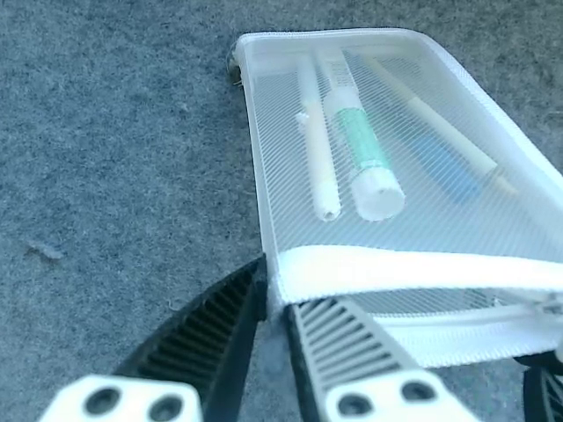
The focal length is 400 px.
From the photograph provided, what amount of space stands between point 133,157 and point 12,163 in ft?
0.285

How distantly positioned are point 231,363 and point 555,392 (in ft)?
0.355

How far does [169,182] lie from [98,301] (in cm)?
9.3

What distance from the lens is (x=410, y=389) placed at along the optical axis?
7.6 cm

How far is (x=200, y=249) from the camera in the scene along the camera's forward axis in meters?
0.266

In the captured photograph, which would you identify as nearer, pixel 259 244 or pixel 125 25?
pixel 259 244

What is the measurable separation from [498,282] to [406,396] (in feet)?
0.206

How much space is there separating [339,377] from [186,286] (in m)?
0.197

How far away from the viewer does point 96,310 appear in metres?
0.266

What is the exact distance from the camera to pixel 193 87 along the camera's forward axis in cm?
27.7

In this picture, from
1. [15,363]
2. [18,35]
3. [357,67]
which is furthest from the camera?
[18,35]

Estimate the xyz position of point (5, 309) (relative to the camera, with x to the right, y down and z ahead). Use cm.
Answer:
(-18.7, 6.6, 27.0)

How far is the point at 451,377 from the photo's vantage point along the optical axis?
247 millimetres

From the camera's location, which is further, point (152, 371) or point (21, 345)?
point (21, 345)

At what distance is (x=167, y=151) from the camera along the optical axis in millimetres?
274

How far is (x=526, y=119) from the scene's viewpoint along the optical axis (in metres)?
0.259

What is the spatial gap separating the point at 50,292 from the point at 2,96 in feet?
0.477

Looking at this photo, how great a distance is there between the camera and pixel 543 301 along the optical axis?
0.126 m

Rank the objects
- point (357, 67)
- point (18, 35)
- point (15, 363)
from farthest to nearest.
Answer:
point (18, 35)
point (15, 363)
point (357, 67)

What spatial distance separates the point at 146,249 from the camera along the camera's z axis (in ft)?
0.880

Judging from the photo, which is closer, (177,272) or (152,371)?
(152,371)

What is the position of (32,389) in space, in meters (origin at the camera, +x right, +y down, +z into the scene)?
(-0.165, 0.118, 0.263)

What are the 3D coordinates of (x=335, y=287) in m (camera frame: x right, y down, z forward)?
(0.015, 0.022, 0.113)
